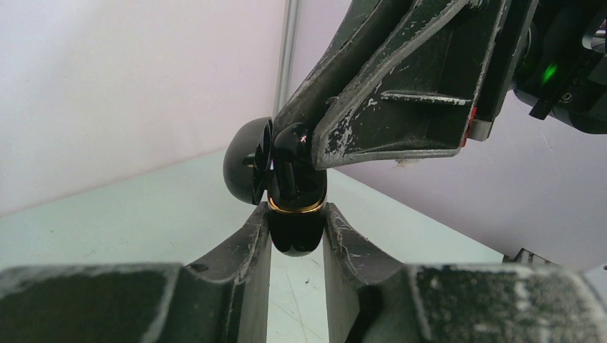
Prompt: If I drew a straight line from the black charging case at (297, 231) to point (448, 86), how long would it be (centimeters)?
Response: About 9.0 cm, straight-line.

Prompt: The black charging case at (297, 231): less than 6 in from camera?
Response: yep

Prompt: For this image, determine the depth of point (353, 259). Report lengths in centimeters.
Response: About 8.0 cm.

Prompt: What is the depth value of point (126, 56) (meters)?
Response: The camera is 0.573 m from point (126, 56).

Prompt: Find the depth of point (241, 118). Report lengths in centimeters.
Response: I'd say 86.9 cm.

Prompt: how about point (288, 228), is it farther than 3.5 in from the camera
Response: yep

